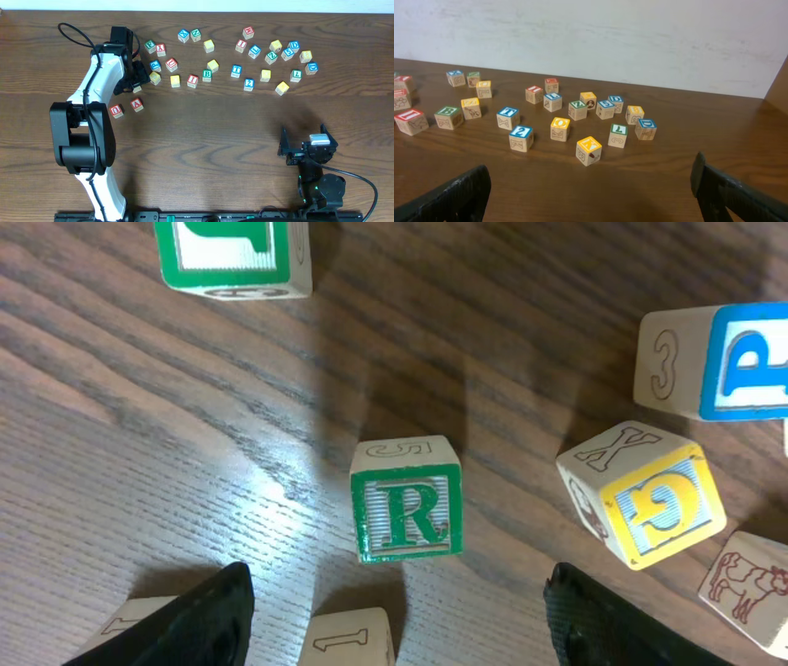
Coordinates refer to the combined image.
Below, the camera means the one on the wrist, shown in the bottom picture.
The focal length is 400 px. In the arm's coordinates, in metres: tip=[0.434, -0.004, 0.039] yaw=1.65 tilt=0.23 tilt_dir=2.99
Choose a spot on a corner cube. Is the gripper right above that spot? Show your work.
Corner cube: pixel (751, 580)
Spot straight below the gripper: (390, 549)
Offset right in the picture: about 0.126 m
Offset up in the picture: about -0.022 m
Picture right, in the arm's axes = (cos(yaw), sin(yaw)) = (cos(1.65), sin(1.65)) = (-0.079, 0.997)
Picture up, in the arm's axes = (-sin(yaw), cos(yaw)) = (-0.997, -0.079)
Move = offset right * picture right + offset up * picture up = 0.126 * (-0.079, 0.997) + (-0.022) * (-0.997, -0.079) = (0.012, 0.127) m
Target = tip + move = (0.434, -0.004) + (0.012, 0.127) = (0.446, 0.123) m
Length of the move = sqrt(0.012^2 + 0.127^2) = 0.128 m
Lined up (within 0.02 m)? 0.128 >= 0.02, so no
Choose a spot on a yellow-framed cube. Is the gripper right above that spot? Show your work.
Yellow-framed cube: pixel (652, 505)
Spot straight below the gripper: (390, 549)
Offset right in the picture: about 0.073 m
Offset up in the picture: about 0.012 m
Picture right, in the arm's axes = (cos(yaw), sin(yaw)) = (cos(1.65), sin(1.65)) = (-0.079, 0.997)
Picture up, in the arm's axes = (-sin(yaw), cos(yaw)) = (-0.997, -0.079)
Move = offset right * picture right + offset up * picture up = 0.073 * (-0.079, 0.997) + 0.012 * (-0.997, -0.079) = (-0.018, 0.072) m
Target = tip + move = (0.434, -0.004) + (-0.018, 0.072) = (0.416, 0.068) m
Length of the move = sqrt((-0.018)^2 + 0.072^2) = 0.074 m
Lined up (within 0.02 m)? 0.074 >= 0.02, so no
